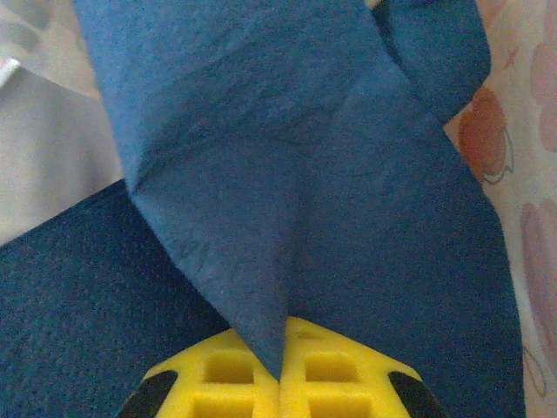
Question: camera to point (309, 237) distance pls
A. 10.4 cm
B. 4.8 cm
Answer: A

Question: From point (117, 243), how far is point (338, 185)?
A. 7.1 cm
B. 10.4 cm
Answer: A

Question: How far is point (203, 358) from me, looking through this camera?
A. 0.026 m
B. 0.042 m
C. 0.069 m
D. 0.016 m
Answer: C

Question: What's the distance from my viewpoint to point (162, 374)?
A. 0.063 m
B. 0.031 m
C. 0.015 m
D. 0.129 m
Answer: A

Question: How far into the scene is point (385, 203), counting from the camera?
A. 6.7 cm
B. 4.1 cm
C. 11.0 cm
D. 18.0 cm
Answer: C

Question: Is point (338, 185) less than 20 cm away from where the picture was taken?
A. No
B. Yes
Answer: B

